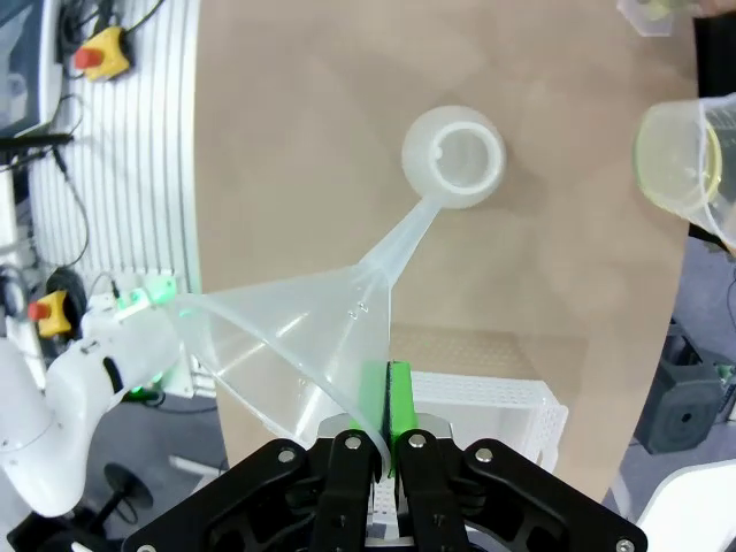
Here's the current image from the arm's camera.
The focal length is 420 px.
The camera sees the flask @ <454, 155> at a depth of 257 mm.
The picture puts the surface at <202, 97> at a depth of 428 mm.
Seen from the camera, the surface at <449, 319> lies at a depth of 465 mm.
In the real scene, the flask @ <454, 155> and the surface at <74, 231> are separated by 757 mm, point to point.
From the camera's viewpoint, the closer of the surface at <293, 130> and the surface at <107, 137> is the surface at <293, 130>.
